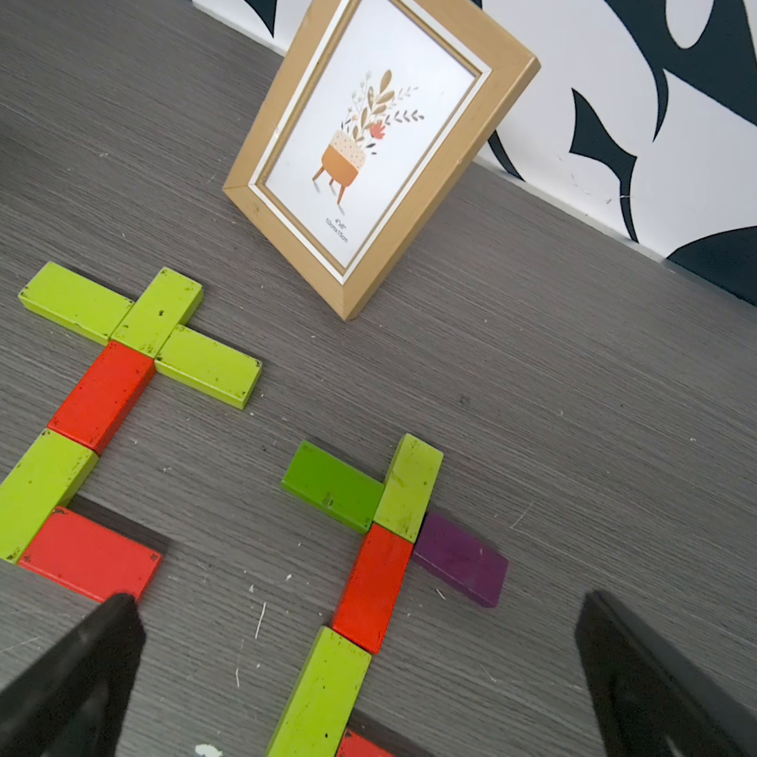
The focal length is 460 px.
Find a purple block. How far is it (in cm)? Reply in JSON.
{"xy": [453, 555], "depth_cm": 27.8}
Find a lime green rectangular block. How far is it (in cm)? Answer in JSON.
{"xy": [321, 701], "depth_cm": 23.0}
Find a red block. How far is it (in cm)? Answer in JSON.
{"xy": [82, 555], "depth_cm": 23.2}
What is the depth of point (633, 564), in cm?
31.9
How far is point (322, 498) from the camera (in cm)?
27.3
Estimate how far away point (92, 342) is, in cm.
29.7
